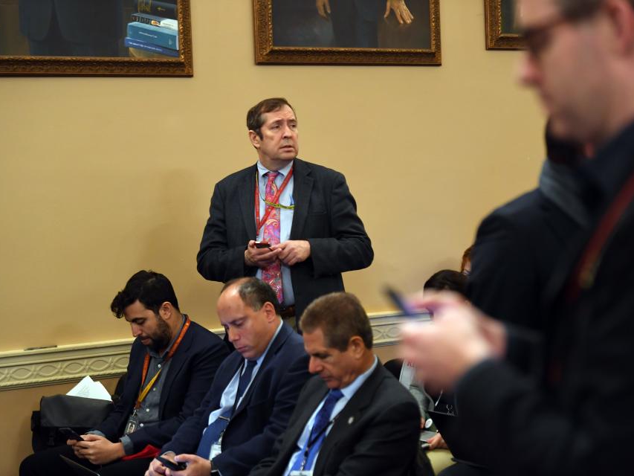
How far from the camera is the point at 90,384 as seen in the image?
498 centimetres

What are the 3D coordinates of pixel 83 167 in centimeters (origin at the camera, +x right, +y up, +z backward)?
(-146, 44, -521)

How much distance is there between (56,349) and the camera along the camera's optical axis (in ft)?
16.7

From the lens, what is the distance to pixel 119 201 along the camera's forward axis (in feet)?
17.3

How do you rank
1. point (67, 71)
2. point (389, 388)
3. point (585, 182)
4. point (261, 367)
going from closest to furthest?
point (585, 182), point (389, 388), point (261, 367), point (67, 71)

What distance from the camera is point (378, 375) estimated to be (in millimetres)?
3219

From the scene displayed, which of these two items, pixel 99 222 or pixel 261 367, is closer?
pixel 261 367

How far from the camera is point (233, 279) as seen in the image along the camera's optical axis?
14.2 ft

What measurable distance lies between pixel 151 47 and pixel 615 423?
15.6 ft

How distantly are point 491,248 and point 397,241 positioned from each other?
4.31m

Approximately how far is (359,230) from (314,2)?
179cm

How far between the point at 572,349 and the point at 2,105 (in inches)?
184

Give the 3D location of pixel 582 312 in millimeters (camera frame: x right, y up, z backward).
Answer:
(332, -94, -1053)

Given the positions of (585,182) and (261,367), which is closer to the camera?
(585,182)

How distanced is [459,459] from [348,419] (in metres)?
0.87

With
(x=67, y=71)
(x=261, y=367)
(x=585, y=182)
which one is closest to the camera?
(x=585, y=182)

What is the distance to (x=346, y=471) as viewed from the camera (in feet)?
9.82

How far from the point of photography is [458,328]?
3.71 ft

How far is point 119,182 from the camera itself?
527 cm

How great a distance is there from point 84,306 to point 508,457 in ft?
14.8

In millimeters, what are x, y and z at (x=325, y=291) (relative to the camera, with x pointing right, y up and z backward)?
(44, -290, -4501)

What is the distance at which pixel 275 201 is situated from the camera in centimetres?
469

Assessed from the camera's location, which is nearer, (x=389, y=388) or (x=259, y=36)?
(x=389, y=388)
